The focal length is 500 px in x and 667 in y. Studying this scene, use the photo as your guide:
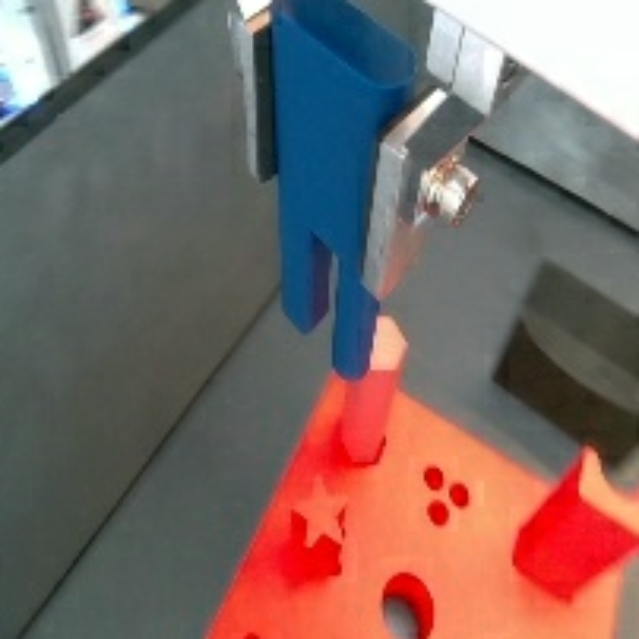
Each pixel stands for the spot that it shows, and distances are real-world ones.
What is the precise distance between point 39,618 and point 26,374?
13.9 centimetres

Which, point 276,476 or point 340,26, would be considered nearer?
point 340,26

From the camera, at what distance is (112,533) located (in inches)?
15.54

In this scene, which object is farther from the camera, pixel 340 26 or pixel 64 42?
pixel 64 42

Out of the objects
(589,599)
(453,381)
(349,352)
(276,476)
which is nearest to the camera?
(349,352)

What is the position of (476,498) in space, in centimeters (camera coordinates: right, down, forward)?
(11.5, 9.8, 37.0)

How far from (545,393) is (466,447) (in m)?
0.103

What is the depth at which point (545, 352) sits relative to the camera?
41.7 centimetres

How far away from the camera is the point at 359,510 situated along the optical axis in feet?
1.188

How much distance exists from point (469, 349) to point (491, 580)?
18.4 cm

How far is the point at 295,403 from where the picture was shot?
45.4 centimetres

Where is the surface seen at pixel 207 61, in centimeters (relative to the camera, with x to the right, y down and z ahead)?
(-10.4, -17.9, 45.1)

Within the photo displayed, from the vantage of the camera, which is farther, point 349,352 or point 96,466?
point 96,466

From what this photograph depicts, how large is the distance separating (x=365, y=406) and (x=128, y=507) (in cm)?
21.8

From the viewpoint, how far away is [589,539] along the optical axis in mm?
286

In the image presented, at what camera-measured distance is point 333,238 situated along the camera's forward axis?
150 mm

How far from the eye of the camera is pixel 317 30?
120 millimetres

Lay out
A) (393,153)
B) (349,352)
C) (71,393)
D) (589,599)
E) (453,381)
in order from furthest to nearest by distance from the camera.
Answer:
1. (453,381)
2. (71,393)
3. (589,599)
4. (349,352)
5. (393,153)

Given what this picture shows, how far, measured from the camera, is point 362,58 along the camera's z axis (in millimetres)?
115

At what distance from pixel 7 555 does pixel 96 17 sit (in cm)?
41.3

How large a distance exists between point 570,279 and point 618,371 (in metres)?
0.077

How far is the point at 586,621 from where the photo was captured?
335 mm

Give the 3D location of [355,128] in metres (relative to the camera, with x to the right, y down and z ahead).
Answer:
(0.009, -0.035, 0.120)
